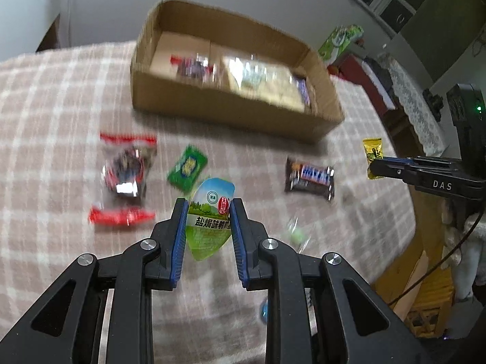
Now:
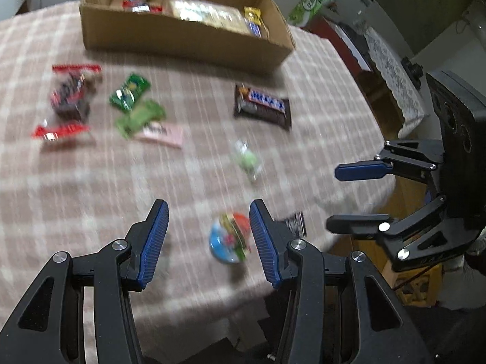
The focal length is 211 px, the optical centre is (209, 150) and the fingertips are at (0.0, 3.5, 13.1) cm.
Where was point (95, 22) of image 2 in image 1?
[148, 88]
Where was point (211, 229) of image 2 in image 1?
[263, 301]
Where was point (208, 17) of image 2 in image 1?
[262, 85]
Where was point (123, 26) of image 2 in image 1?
[179, 96]
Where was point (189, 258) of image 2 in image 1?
[242, 324]
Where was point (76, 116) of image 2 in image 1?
[136, 200]
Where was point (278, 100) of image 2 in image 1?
[324, 172]
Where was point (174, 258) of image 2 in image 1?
[229, 325]
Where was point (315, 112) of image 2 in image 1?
[352, 175]
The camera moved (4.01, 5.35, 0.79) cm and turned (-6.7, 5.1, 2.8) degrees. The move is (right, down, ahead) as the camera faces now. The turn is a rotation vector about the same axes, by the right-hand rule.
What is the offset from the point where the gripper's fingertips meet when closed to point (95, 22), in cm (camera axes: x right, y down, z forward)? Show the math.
Same point in image 1: (148, 88)
Lens distortion: too large to triangulate
Depth by eye: about 15.7 cm
Right of the camera: about -11.3 cm
Down from the camera: about -12.7 cm
From the fingertips = (right, down, depth) - fingertips = (-11.3, -12.7, 15.7) - (0.0, 3.5, 13.1) = (-11.3, -16.2, 2.6) cm
Between the fingers? no
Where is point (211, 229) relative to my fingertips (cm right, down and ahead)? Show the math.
Same point in image 1: (263, 301)
Lens distortion: too large to triangulate
Depth by eye: about 15.7 cm
Right of the camera: about 0.2 cm
Down from the camera: about 6.2 cm
From the fingertips = (right, down, depth) - fingertips = (0.2, 6.2, 15.7) - (0.0, 3.5, 13.1) = (0.2, 2.7, 2.6) cm
Between the fingers? no
